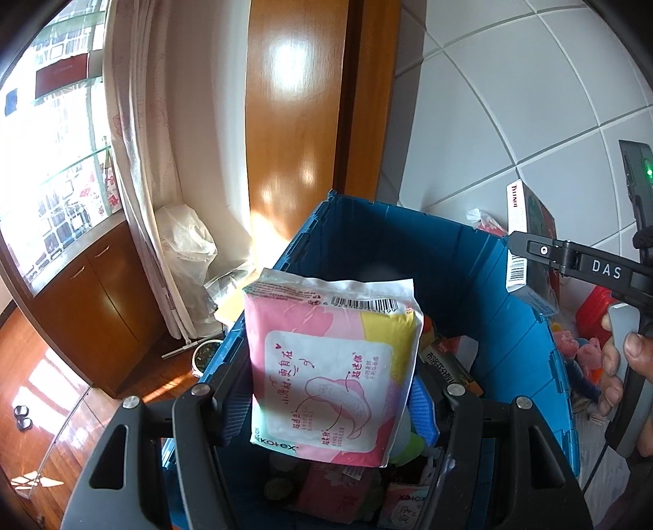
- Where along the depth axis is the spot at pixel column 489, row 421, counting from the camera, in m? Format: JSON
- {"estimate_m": 0.059}
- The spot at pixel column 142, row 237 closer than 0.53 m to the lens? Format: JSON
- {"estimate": false}
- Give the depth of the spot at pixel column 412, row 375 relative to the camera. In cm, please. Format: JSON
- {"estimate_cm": 8.8}
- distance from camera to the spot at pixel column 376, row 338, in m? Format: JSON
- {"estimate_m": 0.085}
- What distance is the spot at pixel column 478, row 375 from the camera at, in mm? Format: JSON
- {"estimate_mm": 389}
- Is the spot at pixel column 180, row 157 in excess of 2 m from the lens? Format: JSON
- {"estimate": false}
